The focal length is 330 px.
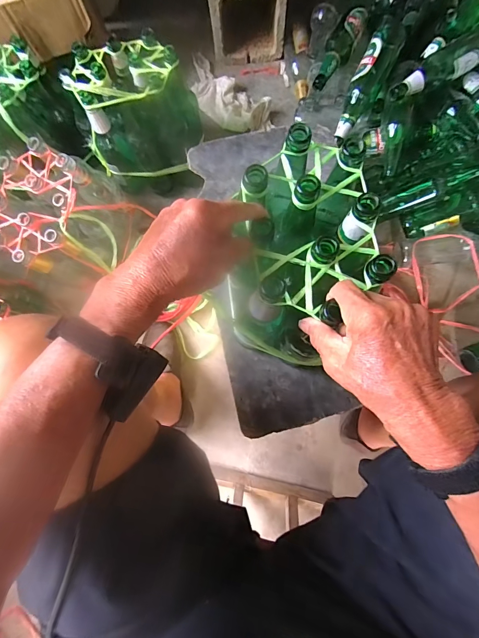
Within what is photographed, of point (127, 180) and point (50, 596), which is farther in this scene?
point (127, 180)

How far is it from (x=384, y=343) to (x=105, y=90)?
70.4cm

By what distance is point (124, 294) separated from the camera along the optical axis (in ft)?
0.879

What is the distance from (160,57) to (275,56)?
42.1 cm

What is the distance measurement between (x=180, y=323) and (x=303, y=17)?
35.61 inches

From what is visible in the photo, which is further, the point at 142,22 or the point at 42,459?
the point at 142,22

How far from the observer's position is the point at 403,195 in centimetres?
80.5

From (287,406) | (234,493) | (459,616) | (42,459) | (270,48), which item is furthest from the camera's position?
(270,48)

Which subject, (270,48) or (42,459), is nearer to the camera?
(42,459)

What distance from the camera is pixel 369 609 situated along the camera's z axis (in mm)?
329

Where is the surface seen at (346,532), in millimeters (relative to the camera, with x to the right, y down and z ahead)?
(123, 245, 382)

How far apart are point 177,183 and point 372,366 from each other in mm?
757

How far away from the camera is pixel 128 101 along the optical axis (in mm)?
648

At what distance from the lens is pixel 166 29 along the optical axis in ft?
3.333

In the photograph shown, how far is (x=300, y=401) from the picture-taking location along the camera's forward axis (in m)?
0.567

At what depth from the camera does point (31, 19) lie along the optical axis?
69.2cm

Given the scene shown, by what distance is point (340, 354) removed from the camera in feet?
0.993

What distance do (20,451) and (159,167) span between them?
0.727 m

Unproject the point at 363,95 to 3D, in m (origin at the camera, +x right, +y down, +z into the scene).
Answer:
(0.285, -0.515, 0.767)

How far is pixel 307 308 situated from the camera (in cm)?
34.3

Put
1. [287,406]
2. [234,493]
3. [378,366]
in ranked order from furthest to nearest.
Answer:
[234,493] > [287,406] > [378,366]

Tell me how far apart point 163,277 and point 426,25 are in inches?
37.14

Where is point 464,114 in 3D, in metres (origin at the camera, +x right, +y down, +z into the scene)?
(0.472, -0.429, 0.701)
